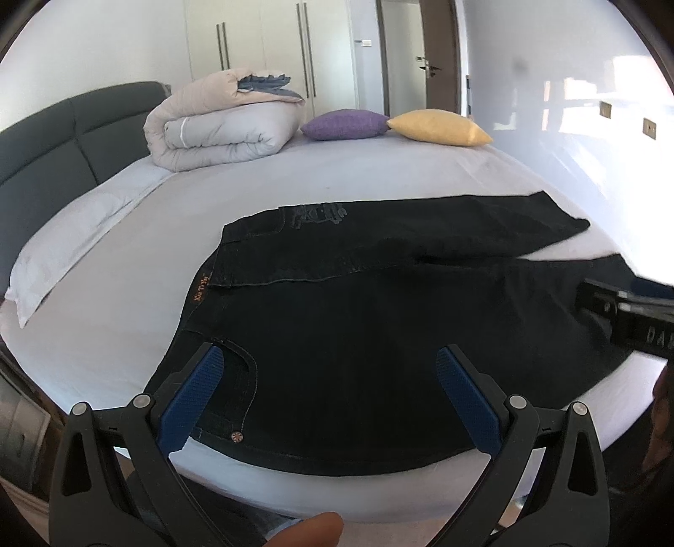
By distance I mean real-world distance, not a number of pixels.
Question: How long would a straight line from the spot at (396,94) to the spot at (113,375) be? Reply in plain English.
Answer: In the real scene, the spot at (396,94) and the spot at (113,375) are separated by 326.2 centimeters, point to point.

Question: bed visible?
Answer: Yep

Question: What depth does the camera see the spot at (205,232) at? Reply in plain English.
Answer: From the lens, the spot at (205,232) is about 54.8 centimeters away.

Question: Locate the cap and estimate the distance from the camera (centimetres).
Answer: This photo doesn't show any cap.

